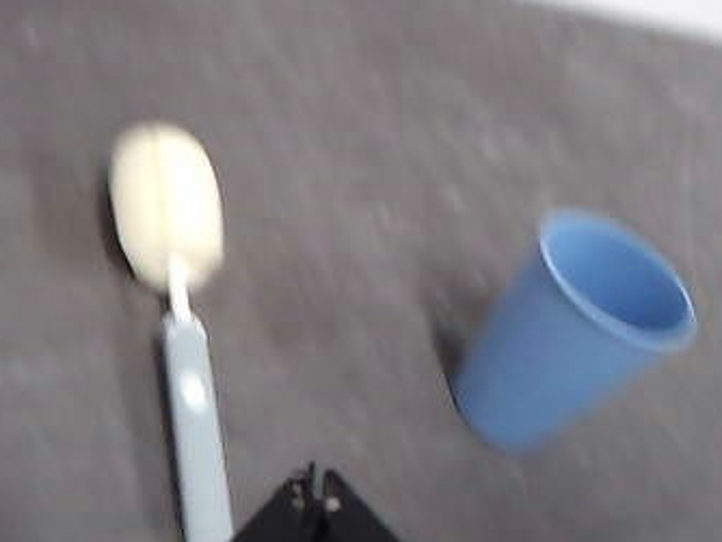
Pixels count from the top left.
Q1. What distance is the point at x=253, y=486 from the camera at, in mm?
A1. 421 mm

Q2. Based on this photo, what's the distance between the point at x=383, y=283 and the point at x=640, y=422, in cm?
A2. 17.1 cm

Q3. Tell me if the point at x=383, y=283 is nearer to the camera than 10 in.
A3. nope

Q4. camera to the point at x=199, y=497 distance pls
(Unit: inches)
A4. 15.1 in

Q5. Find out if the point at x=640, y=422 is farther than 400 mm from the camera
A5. yep

